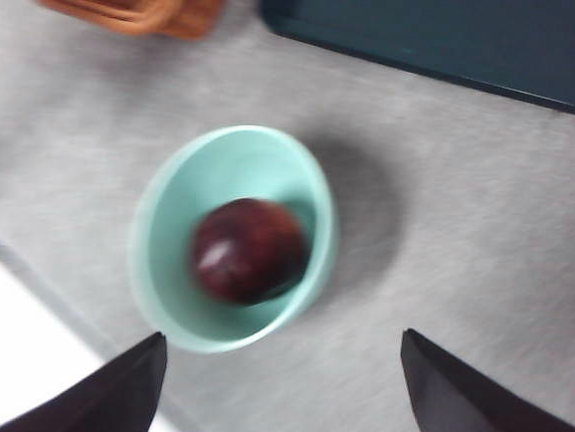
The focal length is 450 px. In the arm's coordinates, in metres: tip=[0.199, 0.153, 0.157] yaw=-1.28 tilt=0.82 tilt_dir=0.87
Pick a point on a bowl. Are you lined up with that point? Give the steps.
Bowl: at (232, 163)
Going straight down, the gripper lands at: (411, 358)
Offset right in the image ≈ -0.093 m
Offset up in the image ≈ 0.115 m
Image right, in the arm's axes = (cos(yaw), sin(yaw)) = (cos(-1.28), sin(-1.28)) = (0.287, -0.958)
Image up, in the arm's axes = (-sin(yaw), cos(yaw)) = (0.958, 0.287)
Move = offset right × image right + offset up × image up = -0.093 × (0.287, -0.958) + 0.115 × (0.958, 0.287) = (0.083, 0.122) m
New position = tip + move = (0.199, 0.153) + (0.083, 0.122) = (0.282, 0.275) m
Distance to move = √(0.083² + 0.122²) = 0.148 m
Lined up (within 0.02 m)? 0.148 ≥ 0.02, so no
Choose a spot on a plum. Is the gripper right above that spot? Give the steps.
Plum: at (250, 253)
Going straight down, the gripper lands at: (411, 358)
Offset right in the image ≈ -0.064 m
Offset up in the image ≈ 0.051 m
Image right, in the arm's axes = (cos(yaw), sin(yaw)) = (cos(-1.28), sin(-1.28)) = (0.287, -0.958)
Image up, in the arm's axes = (-sin(yaw), cos(yaw)) = (0.958, 0.287)
Move = offset right × image right + offset up × image up = -0.064 × (0.287, -0.958) + 0.051 × (0.958, 0.287) = (0.030, 0.076) m
New position = tip + move = (0.199, 0.153) + (0.030, 0.076) = (0.229, 0.229) m
Distance to move = √(0.030² + 0.076²) = 0.082 m
Lined up (within 0.02 m)? 0.082 ≥ 0.02, so no
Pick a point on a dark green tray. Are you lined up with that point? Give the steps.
Dark green tray: at (526, 50)
Going straight down, the gripper lands at: (411, 358)
Offset right in the image ≈ 0.073 m
Offset up in the image ≈ 0.157 m
Image right, in the arm's axes = (cos(yaw), sin(yaw)) = (cos(-1.28), sin(-1.28)) = (0.287, -0.958)
Image up, in the arm's axes = (-sin(yaw), cos(yaw)) = (0.958, 0.287)
Move = offset right × image right + offset up × image up = 0.073 × (0.287, -0.958) + 0.157 × (0.958, 0.287) = (0.171, -0.025) m
New position = tip + move = (0.199, 0.153) + (0.171, -0.025) = (0.370, 0.128) m
Distance to move = √(0.171² + (-0.025)²) = 0.173 m
Lined up (within 0.02 m)? 0.173 ≥ 0.02, so no
